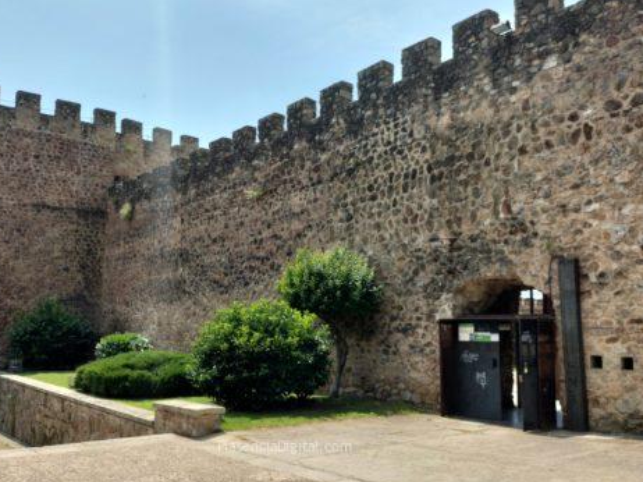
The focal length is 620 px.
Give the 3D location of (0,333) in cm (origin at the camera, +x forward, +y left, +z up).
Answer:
(2001, 1079, -311)

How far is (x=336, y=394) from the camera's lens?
12026 mm

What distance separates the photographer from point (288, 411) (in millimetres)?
10028

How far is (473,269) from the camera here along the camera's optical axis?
1038 cm

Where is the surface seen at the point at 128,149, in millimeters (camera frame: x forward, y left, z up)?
(23499, 7438, 3516)

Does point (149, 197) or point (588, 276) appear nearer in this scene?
point (588, 276)

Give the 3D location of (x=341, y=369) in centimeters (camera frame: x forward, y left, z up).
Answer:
(1218, -40, -256)

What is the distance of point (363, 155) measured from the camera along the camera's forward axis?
42.3ft

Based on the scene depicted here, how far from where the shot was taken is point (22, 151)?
21051mm

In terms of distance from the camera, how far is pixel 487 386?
9931 millimetres

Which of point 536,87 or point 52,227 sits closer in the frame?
point 536,87

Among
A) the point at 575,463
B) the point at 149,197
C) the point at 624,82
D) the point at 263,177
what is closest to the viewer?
the point at 575,463

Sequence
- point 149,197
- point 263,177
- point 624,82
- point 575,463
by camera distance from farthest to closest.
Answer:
1. point 149,197
2. point 263,177
3. point 624,82
4. point 575,463

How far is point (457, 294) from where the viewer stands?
419 inches

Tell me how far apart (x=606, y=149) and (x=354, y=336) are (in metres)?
5.83

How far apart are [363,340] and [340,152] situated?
409 centimetres

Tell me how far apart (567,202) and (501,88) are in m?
2.36

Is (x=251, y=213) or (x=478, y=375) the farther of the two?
(x=251, y=213)

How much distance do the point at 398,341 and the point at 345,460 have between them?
5.20m

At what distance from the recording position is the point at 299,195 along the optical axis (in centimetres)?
1437

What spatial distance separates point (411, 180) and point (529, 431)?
5116 millimetres

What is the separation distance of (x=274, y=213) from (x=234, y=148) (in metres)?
2.61

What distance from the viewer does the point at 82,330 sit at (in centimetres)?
1991
